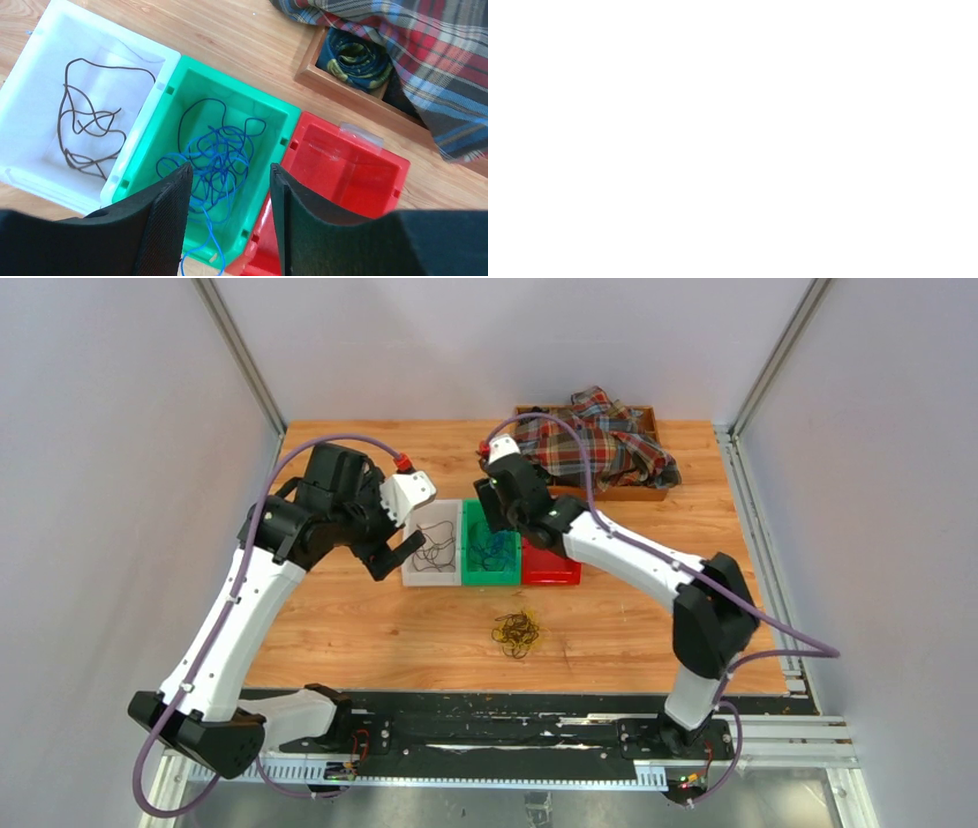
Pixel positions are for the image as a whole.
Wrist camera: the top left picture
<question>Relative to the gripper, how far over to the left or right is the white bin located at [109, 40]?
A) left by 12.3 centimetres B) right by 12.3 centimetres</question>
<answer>A)</answer>
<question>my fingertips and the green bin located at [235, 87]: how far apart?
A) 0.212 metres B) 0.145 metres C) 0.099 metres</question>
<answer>C)</answer>
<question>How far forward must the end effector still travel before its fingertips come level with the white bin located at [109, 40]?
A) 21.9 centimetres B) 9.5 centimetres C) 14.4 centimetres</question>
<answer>C)</answer>
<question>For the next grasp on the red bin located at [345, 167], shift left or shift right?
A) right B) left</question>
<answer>A)</answer>
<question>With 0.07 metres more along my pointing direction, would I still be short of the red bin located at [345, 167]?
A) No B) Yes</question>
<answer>B)</answer>
